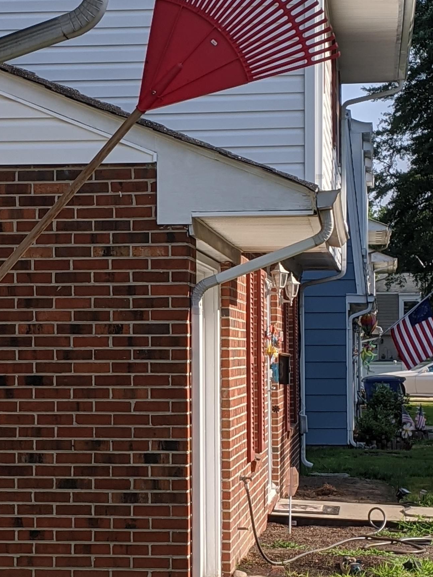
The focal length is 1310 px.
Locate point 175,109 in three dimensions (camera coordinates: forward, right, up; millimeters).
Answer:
(9687, -302, 1315)

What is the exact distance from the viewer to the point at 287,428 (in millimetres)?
15959

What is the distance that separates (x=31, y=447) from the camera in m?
7.88

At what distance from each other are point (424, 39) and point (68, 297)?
97.7 ft

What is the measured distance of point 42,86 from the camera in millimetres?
7736

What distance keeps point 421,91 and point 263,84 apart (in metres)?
27.9

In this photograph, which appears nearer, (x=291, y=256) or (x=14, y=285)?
(x=14, y=285)

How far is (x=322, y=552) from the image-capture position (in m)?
11.4

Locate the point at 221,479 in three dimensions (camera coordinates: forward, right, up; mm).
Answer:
(9686, 35, -1424)

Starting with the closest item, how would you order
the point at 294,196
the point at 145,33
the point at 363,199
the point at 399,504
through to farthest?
1. the point at 294,196
2. the point at 145,33
3. the point at 399,504
4. the point at 363,199

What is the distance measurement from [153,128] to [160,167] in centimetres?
24

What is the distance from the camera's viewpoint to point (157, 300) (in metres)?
7.90

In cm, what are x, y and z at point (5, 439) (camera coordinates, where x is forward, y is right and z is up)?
(789, -129, -92)

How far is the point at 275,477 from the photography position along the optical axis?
1420 centimetres

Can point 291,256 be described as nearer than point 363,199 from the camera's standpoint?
Yes

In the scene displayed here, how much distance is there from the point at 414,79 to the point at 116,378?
3030cm

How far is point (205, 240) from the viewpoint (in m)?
8.60

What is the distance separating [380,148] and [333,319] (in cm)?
1804

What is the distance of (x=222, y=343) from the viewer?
9629 millimetres

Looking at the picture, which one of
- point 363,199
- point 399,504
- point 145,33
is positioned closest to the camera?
point 145,33

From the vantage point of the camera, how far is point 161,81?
3994mm

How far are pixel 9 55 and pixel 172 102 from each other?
595 millimetres
